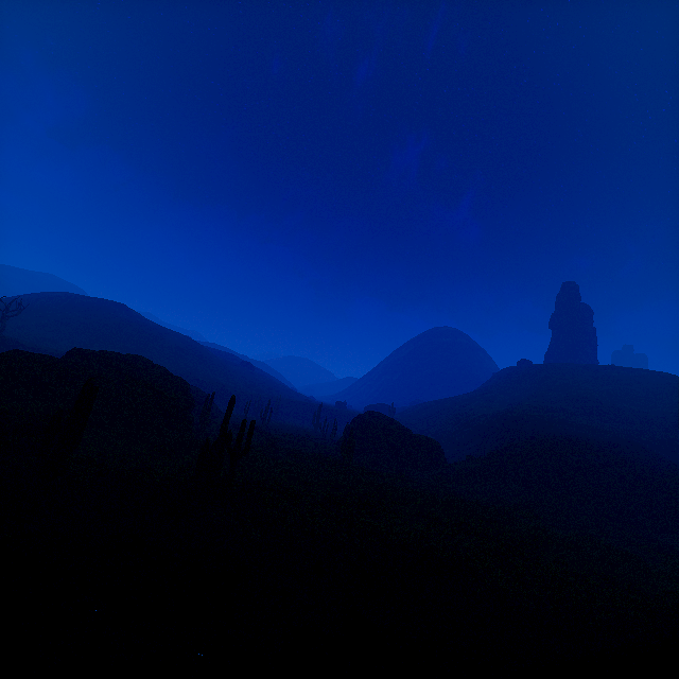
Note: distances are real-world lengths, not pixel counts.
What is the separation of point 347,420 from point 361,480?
57.1m

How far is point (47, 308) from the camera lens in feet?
233

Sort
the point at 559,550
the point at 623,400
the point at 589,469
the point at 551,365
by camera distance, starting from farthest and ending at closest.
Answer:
the point at 551,365, the point at 623,400, the point at 589,469, the point at 559,550

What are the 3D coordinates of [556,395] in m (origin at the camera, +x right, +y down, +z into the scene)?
(38.68, 9.93, 60.53)

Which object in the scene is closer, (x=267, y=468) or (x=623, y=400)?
(x=267, y=468)

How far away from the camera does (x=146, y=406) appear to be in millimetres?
22172

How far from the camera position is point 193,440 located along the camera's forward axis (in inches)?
859

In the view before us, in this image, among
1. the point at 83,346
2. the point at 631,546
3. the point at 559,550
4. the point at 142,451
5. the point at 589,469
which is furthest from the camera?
the point at 83,346

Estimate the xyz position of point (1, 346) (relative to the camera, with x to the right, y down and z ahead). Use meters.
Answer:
(-45.97, 0.94, 46.19)

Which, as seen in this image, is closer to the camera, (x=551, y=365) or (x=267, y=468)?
(x=267, y=468)

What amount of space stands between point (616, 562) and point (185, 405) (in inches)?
1053

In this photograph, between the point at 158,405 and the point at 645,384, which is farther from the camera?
the point at 645,384

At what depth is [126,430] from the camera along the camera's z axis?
20312 mm

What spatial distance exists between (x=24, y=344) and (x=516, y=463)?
65.5 metres

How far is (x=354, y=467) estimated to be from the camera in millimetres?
27328

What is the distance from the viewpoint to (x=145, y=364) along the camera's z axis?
2744cm

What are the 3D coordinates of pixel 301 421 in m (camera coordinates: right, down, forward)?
(-8.38, 18.30, 75.56)

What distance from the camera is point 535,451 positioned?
34125 millimetres

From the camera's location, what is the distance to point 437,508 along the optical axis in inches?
762

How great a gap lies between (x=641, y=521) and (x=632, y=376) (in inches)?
2109

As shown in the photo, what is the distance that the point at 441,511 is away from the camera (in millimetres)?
18750

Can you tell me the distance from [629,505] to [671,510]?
3136 millimetres

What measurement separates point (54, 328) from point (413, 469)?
6979cm
